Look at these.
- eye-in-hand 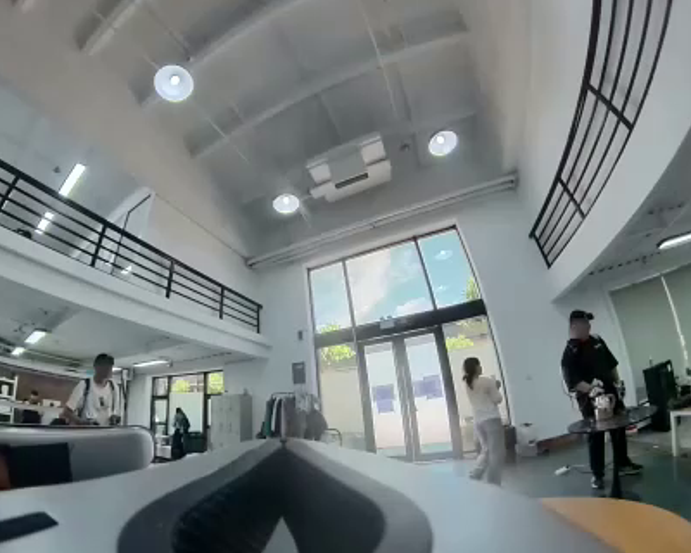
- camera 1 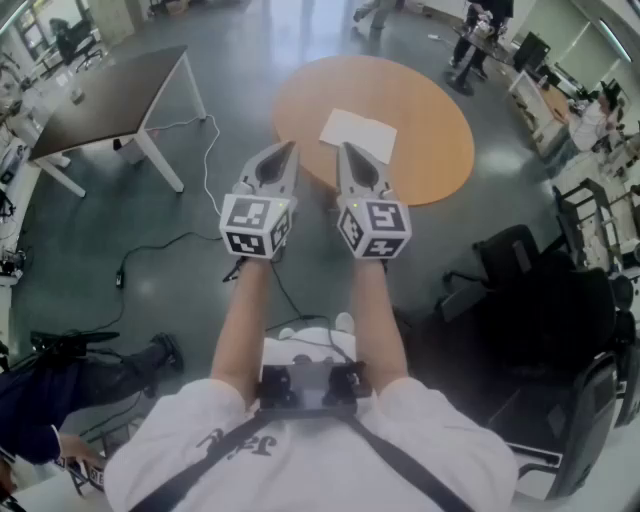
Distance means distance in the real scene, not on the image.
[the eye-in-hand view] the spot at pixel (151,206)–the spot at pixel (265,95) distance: 2.7 metres
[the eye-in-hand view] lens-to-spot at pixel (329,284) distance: 5.9 metres
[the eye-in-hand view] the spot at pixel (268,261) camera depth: 6.0 metres
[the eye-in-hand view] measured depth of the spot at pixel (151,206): 3.6 metres
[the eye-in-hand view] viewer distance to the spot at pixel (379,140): 4.3 metres
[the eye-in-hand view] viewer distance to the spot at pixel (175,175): 4.1 metres
